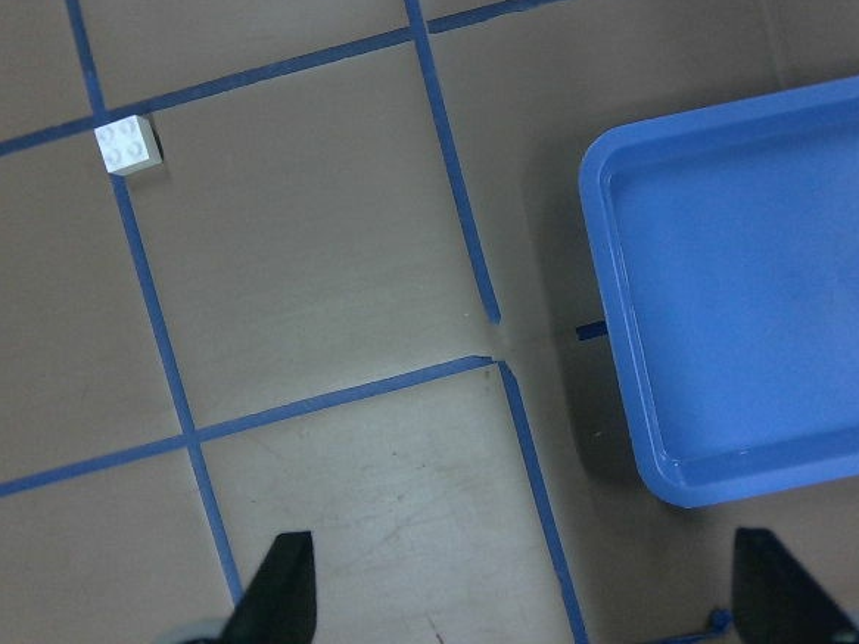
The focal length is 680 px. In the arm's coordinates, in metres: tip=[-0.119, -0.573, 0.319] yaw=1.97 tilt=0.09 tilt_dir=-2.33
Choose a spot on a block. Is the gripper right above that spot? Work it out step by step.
Block: pixel (127, 143)
Where the gripper would land: (512, 359)
Error right in the image ≈ -0.269 m
Error up in the image ≈ 0.161 m
Image right, in the arm's axes = (cos(yaw), sin(yaw)) = (cos(1.97), sin(1.97)) = (-0.389, 0.921)
Image up, in the arm's axes = (-sin(yaw), cos(yaw)) = (-0.921, -0.389)
Move = error right * image right + error up * image up = -0.269 * (-0.389, 0.921) + 0.161 * (-0.921, -0.389) = (-0.044, -0.310) m
Target = tip + move = (-0.119, -0.573) + (-0.044, -0.310) = (-0.163, -0.883) m
Length of the move = sqrt((-0.044)^2 + (-0.310)^2) = 0.313 m
Lined up (within 0.02 m)? 0.313 >= 0.02, so no
